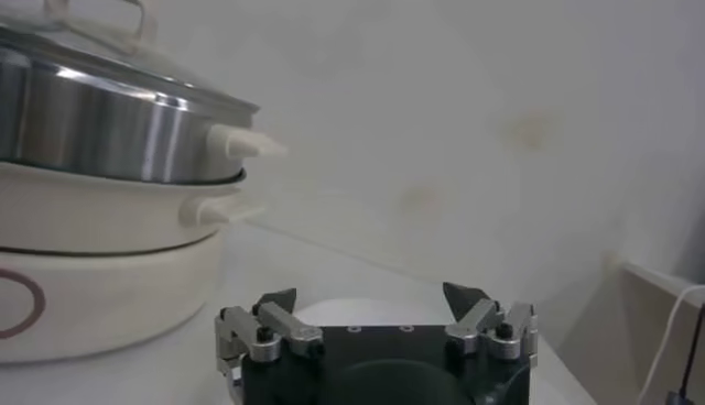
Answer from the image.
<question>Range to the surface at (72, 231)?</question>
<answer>9.4 inches</answer>
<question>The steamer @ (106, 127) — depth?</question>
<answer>9.0 inches</answer>
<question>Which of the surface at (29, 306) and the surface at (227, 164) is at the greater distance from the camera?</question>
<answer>The surface at (227, 164)</answer>
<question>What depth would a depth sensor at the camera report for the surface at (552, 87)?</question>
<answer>24.6 inches</answer>
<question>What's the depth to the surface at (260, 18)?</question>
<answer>25.7 inches</answer>
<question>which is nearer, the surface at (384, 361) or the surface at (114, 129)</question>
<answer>The surface at (384, 361)</answer>
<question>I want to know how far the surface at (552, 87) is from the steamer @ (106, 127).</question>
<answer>25.9 inches</answer>
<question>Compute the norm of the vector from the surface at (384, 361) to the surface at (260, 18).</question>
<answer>26.7 inches</answer>
